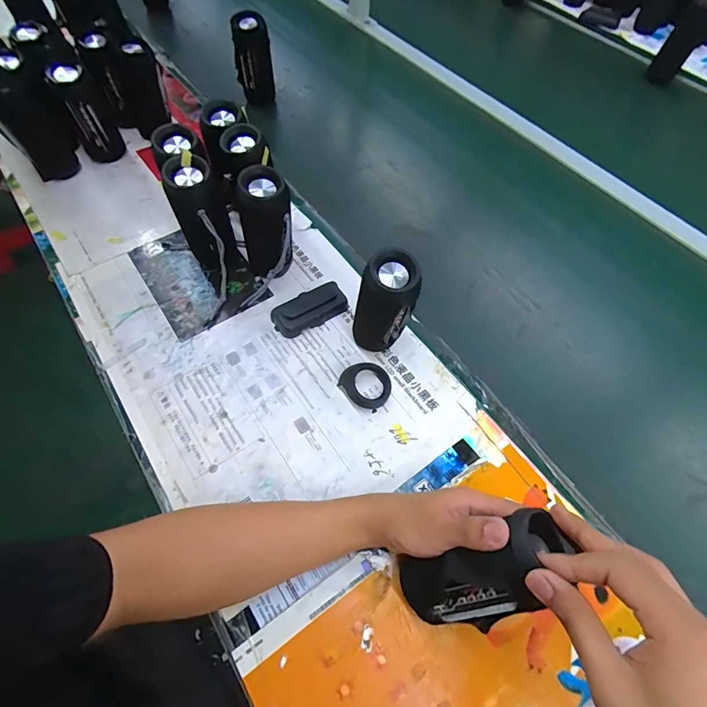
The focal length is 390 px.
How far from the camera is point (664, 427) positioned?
0.53 m

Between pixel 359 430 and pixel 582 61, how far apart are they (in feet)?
4.21

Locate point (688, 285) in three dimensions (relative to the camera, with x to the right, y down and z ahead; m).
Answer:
(0.554, -0.112, 0.652)

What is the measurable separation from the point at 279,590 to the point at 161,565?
0.12 m

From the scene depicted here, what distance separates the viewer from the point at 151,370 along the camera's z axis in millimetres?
518

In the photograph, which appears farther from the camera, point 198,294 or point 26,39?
point 26,39

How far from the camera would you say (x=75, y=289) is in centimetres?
58.0

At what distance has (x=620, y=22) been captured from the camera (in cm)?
114.5

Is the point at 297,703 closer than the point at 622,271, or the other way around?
the point at 297,703

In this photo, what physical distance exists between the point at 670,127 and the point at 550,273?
69.3 cm

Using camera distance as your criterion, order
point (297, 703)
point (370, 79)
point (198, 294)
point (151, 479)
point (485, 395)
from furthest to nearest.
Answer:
point (370, 79) → point (198, 294) → point (485, 395) → point (151, 479) → point (297, 703)

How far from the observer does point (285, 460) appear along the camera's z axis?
1.529 ft

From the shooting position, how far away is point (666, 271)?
0.67m

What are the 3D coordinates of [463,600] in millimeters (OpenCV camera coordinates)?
(92, 206, 329)

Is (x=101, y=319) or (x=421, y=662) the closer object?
(x=421, y=662)

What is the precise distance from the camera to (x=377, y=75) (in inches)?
44.14

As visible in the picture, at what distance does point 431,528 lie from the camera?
0.34 m

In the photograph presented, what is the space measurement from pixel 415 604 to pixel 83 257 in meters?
0.65

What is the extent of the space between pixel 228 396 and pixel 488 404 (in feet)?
1.09

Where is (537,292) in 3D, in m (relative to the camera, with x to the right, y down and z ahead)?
(0.298, -0.098, 0.637)

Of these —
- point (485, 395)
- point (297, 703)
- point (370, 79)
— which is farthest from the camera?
point (370, 79)

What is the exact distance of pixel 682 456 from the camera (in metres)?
0.50

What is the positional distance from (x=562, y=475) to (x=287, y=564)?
0.33 m
